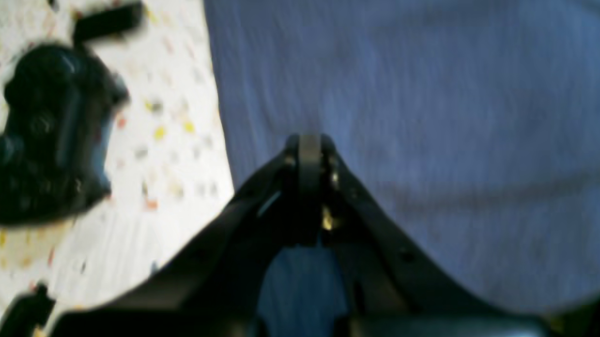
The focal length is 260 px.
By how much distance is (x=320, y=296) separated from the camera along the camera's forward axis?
0.533ft

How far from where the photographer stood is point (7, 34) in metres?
0.273

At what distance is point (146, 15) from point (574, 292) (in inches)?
14.55

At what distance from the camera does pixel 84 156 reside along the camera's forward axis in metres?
0.193

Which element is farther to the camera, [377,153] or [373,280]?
[377,153]

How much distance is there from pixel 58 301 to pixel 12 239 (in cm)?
7.2

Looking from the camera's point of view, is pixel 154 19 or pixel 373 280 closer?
pixel 373 280

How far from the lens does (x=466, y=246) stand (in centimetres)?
15.1

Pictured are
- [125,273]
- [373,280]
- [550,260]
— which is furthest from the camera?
[125,273]

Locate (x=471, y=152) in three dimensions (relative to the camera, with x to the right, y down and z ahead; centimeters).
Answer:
(10.8, -1.0, 16.1)

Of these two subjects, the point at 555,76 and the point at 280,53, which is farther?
the point at 280,53

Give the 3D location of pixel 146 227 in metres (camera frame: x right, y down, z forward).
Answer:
(-0.113, 0.044, 0.195)

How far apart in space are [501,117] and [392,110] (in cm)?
6.5

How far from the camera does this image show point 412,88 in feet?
0.585

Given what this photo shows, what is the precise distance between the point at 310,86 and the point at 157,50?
141mm

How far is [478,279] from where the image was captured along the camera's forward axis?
146mm

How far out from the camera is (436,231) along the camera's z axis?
0.156m

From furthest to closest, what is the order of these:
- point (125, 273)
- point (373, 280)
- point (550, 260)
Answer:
point (125, 273) → point (550, 260) → point (373, 280)

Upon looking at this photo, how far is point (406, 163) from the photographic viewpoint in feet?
0.554

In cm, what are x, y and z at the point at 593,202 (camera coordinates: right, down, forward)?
(16.6, 1.9, 14.0)

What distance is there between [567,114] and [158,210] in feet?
0.900

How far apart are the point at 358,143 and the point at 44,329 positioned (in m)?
0.266

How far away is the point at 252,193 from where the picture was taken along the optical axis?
0.088 metres
